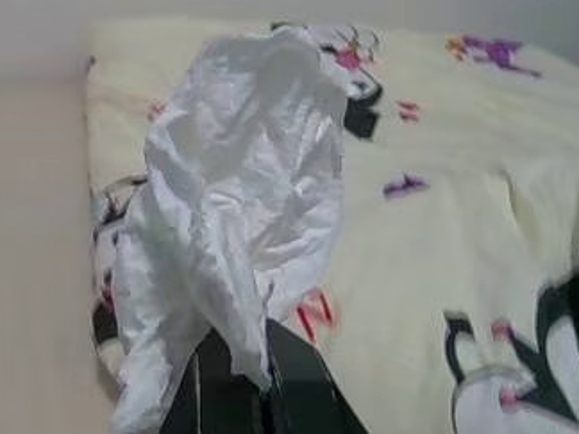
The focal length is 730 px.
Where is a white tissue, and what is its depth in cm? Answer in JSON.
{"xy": [213, 263], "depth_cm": 9.5}
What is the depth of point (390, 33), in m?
0.950
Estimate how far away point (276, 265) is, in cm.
11.7
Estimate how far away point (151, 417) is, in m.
0.105
